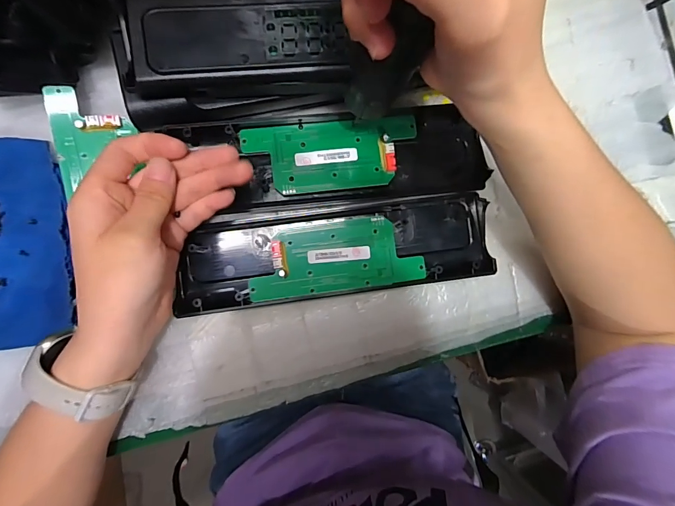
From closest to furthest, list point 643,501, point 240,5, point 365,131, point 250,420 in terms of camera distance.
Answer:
point 643,501, point 240,5, point 365,131, point 250,420

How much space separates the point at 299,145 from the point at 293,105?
31 mm

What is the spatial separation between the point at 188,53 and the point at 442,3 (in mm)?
177

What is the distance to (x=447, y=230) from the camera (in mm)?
308

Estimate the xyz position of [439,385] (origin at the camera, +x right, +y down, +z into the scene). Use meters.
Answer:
(0.135, 0.175, 0.491)

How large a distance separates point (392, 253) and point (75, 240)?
21.0 centimetres

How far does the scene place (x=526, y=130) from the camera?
0.575 feet

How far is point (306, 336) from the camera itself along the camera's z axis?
0.987ft

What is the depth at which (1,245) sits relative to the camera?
277 millimetres

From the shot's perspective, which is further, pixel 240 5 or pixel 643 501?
pixel 240 5

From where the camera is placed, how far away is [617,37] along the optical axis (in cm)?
31.9

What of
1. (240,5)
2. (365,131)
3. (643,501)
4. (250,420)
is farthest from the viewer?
(250,420)

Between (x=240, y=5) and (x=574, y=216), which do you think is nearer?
(x=574, y=216)

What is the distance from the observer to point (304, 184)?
0.963 feet

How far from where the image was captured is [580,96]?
329 millimetres

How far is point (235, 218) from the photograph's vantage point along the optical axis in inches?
11.84

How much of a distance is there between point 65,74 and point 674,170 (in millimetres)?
497

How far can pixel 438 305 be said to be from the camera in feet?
1.013

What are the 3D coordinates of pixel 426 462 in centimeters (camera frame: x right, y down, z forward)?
(9.4, 22.2, 39.4)

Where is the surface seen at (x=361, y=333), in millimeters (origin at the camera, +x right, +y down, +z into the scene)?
(20, 66, 304)

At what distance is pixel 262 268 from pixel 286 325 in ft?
0.164

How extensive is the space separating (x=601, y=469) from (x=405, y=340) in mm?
145

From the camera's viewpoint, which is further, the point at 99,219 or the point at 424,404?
the point at 424,404
